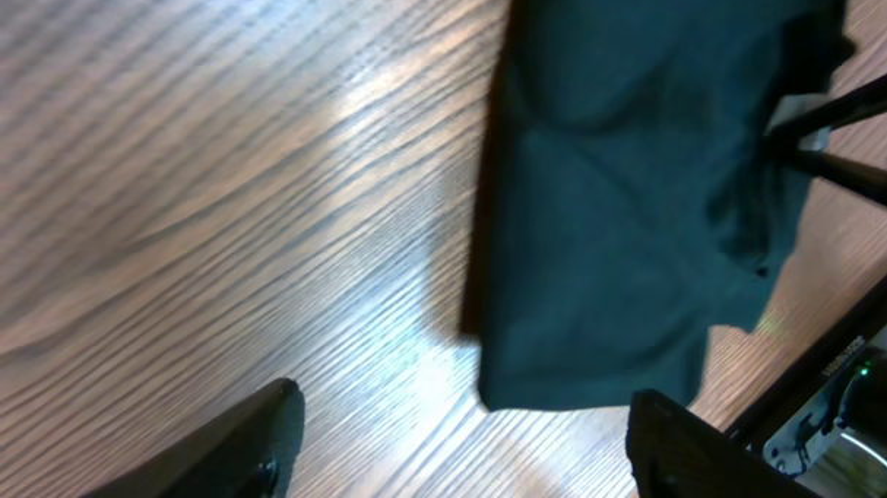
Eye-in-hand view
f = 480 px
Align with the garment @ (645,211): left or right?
right
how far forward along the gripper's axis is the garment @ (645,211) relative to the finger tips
178 millimetres
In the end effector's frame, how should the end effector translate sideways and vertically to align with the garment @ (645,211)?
right by 100 millimetres, down by 34 millimetres
